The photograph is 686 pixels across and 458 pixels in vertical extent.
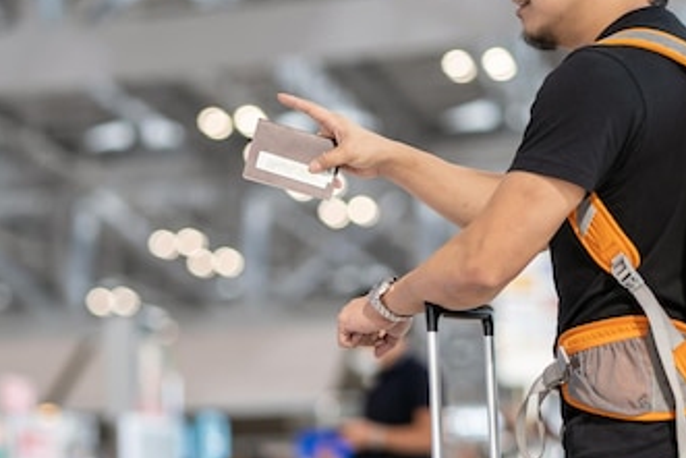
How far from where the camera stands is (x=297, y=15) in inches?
628

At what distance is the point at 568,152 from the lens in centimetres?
275

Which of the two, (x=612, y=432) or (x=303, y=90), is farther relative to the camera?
(x=303, y=90)

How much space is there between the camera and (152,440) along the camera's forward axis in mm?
14355

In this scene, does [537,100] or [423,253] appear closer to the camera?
[537,100]

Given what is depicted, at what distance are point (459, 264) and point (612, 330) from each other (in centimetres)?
25

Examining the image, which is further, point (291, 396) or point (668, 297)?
point (291, 396)

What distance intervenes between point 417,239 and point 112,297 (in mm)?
10314

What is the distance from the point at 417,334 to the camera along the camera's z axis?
20.7 metres

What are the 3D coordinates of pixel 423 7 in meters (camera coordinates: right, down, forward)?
(0.61, -1.67, 15.19)

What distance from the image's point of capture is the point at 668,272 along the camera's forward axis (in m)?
2.87

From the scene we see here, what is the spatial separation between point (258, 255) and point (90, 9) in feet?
50.3

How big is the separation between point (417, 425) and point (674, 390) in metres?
4.68

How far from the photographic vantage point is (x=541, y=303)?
22382 millimetres

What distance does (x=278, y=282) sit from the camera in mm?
37643

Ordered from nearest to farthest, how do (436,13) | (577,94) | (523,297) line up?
(577,94), (436,13), (523,297)

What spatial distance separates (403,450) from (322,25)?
886 centimetres

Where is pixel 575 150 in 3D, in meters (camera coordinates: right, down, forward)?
(0.32, -0.11, 2.75)

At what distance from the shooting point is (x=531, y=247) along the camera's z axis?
9.07ft

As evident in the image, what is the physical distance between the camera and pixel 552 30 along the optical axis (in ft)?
9.98

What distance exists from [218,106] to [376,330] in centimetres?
2233

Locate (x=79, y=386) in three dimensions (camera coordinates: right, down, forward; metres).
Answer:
(-3.20, 1.91, 24.34)

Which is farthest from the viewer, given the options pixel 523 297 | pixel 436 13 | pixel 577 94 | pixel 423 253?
pixel 423 253
